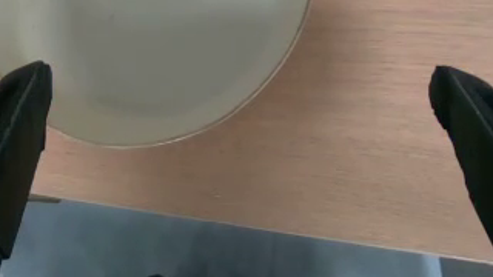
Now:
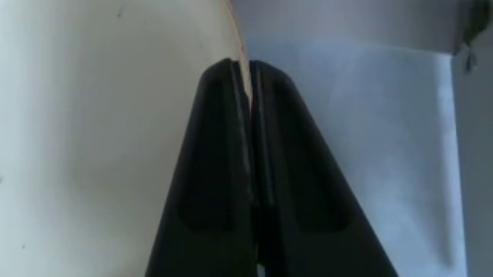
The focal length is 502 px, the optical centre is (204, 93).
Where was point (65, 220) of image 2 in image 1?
out of view
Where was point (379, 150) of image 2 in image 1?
out of view
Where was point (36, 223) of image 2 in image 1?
out of view
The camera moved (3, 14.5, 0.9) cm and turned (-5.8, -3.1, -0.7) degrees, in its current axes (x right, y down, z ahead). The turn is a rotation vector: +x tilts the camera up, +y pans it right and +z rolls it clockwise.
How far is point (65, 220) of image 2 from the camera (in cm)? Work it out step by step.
In image 1: out of view, so can't triangulate
Depth ≈ 17.7 cm
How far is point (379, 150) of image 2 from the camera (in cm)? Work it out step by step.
In image 1: out of view, so can't triangulate
Depth ≈ 85.2 cm
